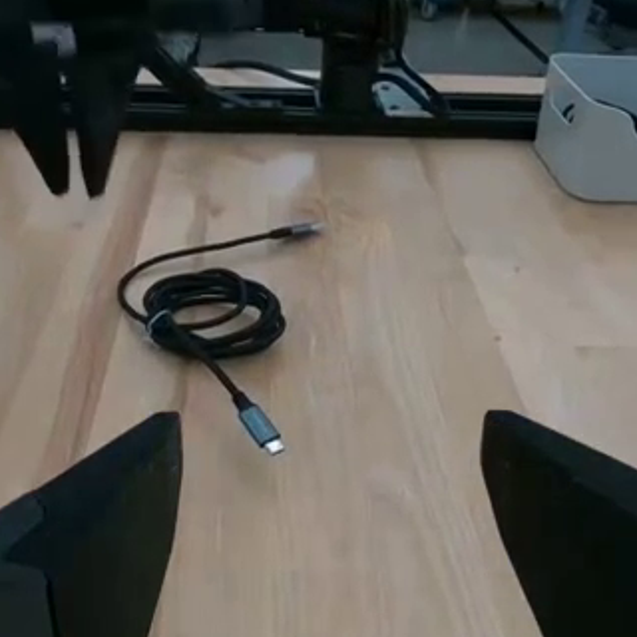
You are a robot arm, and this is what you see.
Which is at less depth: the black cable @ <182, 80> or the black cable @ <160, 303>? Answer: That's the black cable @ <160, 303>.
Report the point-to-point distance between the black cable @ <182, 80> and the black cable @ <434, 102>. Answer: Close to 0.242 m.
